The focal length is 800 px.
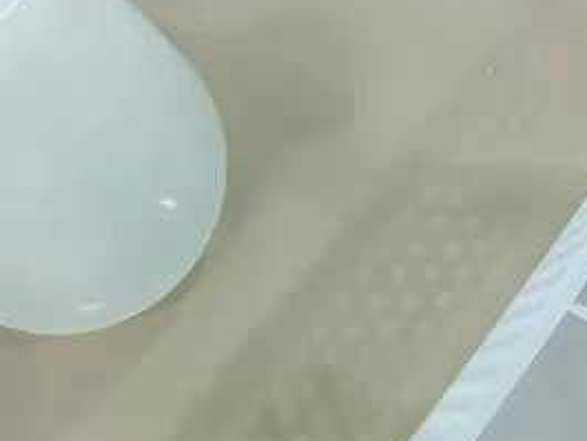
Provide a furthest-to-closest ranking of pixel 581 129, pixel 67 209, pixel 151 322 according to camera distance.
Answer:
1. pixel 581 129
2. pixel 151 322
3. pixel 67 209

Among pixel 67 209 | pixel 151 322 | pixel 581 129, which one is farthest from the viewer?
pixel 581 129

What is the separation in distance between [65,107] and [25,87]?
1.6cm

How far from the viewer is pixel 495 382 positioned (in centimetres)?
19.6

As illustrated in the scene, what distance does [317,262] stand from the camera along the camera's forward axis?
26.9 cm

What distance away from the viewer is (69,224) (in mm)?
190

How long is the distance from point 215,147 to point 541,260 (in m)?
0.120

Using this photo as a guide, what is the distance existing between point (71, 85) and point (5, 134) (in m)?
0.015

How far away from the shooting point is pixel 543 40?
293 mm

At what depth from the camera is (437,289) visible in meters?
0.271

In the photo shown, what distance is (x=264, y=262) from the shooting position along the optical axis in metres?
0.267

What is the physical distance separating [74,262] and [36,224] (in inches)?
1.22

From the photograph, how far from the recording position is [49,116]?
0.476 feet

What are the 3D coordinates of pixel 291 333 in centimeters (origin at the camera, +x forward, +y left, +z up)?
(26.3, 0.1, -3.7)

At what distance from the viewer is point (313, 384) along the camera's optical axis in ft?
0.856

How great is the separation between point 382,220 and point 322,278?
0.029 m

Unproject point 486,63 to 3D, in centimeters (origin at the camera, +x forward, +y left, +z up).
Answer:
(28.8, -7.0, 5.9)

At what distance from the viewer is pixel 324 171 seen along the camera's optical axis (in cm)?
27.5

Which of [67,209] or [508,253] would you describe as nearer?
[67,209]

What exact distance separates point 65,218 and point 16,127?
4.9cm

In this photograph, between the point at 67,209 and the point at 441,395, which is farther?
the point at 441,395

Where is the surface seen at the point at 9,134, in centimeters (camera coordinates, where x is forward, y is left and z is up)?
(14.1, 5.2, 1.6)
